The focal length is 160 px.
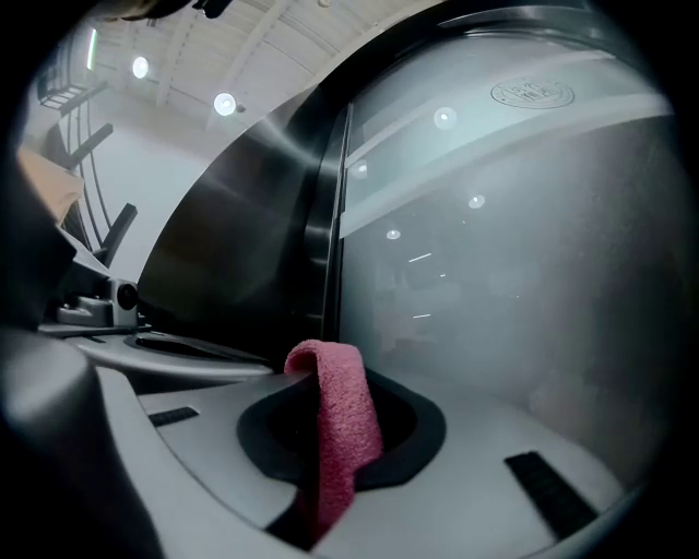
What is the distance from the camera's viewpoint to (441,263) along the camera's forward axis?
5.33 inches

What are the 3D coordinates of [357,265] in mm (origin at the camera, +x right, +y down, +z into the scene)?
(11, -18, 207)

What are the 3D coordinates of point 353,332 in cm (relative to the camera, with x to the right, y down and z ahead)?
(0.5, 5.9, 18.0)

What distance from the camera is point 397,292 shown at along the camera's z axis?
0.521 ft

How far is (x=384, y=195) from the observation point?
21.2cm

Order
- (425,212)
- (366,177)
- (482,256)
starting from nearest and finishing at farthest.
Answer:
(482,256) < (425,212) < (366,177)

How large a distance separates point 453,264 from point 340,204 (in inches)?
8.70

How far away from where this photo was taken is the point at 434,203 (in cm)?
15.6

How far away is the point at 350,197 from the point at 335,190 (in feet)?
0.154

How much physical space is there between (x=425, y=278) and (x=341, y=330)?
0.366 feet

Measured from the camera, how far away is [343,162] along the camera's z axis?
0.344 meters

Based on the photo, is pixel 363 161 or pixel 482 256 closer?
pixel 482 256

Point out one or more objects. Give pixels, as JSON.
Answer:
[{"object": "white ribbed ceiling", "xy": [262, 45]}, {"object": "brushed metal panel", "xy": [235, 236]}]

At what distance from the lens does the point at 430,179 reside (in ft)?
0.543

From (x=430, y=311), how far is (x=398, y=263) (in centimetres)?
6.1

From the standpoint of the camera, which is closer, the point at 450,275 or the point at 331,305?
the point at 450,275

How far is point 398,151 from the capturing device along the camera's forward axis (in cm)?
22.5

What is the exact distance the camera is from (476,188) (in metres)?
0.125
